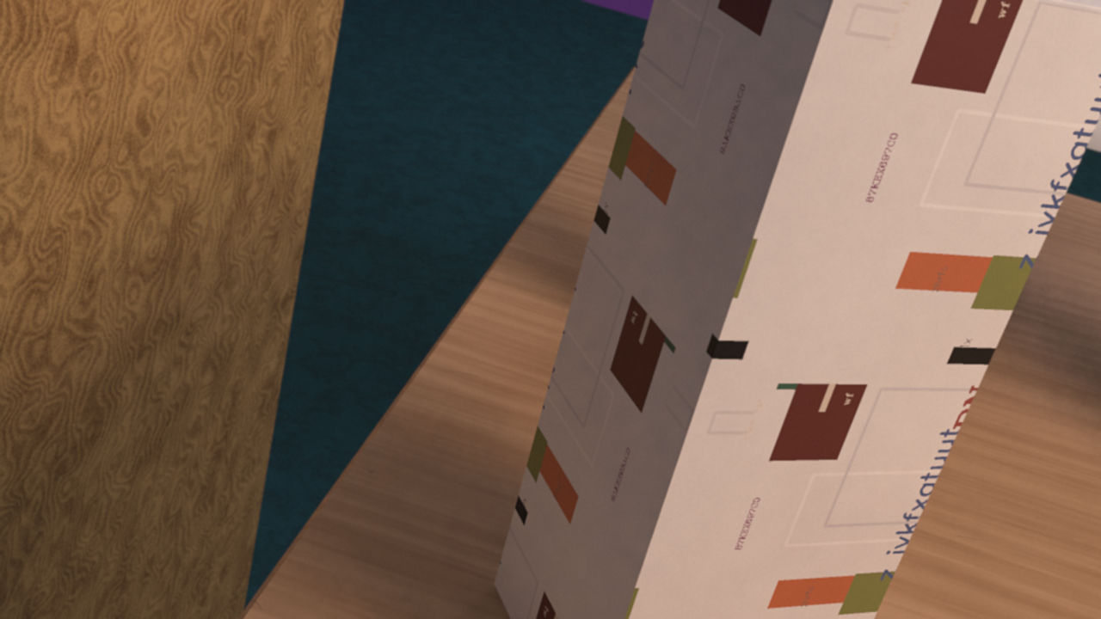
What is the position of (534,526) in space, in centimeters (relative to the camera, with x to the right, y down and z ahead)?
(-0.4, 5.8, 33.8)

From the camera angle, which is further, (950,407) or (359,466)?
(359,466)

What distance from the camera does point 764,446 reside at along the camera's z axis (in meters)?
0.278

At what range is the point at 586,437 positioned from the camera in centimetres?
31.2

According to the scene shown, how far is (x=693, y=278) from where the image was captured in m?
0.268

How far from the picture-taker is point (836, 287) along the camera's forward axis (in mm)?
262

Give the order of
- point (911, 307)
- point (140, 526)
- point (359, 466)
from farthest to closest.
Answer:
point (140, 526) > point (359, 466) > point (911, 307)

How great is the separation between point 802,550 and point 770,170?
0.340ft

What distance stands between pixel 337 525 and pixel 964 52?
222 mm

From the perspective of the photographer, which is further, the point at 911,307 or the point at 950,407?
the point at 950,407

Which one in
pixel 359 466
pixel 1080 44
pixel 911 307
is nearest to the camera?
pixel 1080 44

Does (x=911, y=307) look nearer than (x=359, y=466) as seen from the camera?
Yes

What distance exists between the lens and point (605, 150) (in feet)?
2.401

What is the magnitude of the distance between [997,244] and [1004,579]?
0.198m

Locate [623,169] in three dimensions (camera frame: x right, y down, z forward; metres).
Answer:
(0.017, -0.033, 0.299)

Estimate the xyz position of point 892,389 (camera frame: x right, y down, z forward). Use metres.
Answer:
(0.077, 0.018, 0.284)

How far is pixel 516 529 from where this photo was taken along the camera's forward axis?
0.349m

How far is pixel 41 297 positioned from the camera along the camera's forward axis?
64.9 cm

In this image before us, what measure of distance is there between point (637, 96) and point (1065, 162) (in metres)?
0.094

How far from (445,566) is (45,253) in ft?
1.209

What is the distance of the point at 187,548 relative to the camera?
100.2 centimetres

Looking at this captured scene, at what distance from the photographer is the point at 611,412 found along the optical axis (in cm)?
30.0
